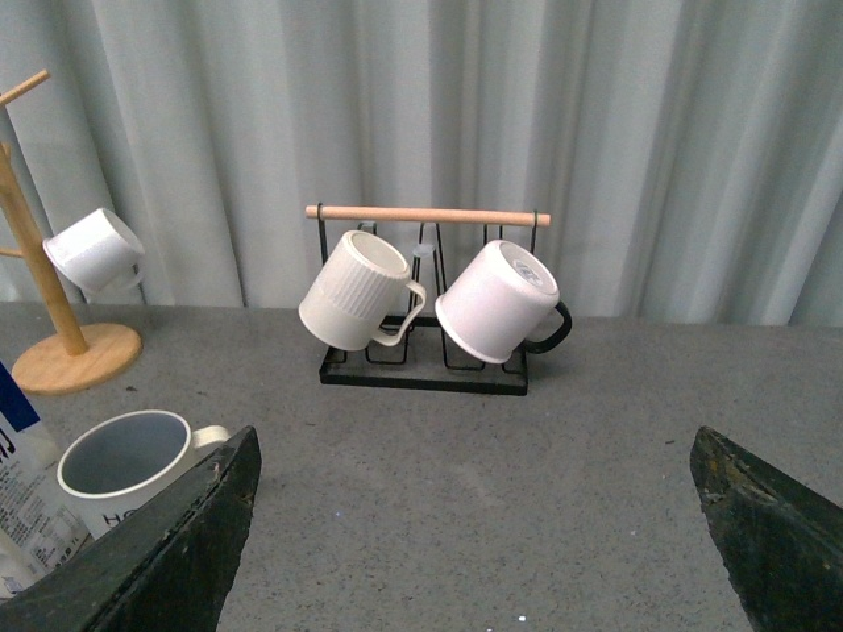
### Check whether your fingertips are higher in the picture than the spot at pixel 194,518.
Yes.

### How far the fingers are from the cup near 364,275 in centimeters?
I'd put it at 39.6 cm.

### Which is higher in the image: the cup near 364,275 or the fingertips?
In the image, the cup near 364,275 appears higher than the fingertips.

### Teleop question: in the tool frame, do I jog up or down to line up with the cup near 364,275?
You'd move down.

